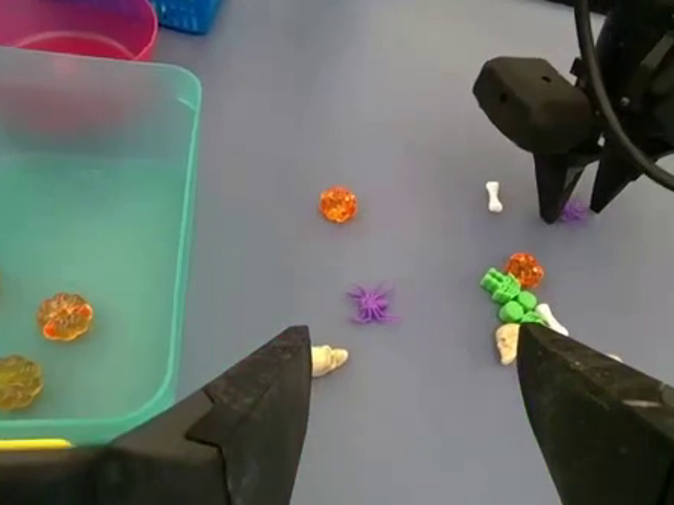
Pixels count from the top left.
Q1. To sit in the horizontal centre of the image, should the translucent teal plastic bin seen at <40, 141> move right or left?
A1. right

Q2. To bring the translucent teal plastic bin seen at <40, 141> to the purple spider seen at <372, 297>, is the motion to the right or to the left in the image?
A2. right

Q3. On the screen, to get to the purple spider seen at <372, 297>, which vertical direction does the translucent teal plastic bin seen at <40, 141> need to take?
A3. down

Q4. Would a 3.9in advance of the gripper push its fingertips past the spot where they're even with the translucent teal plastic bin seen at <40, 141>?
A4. no

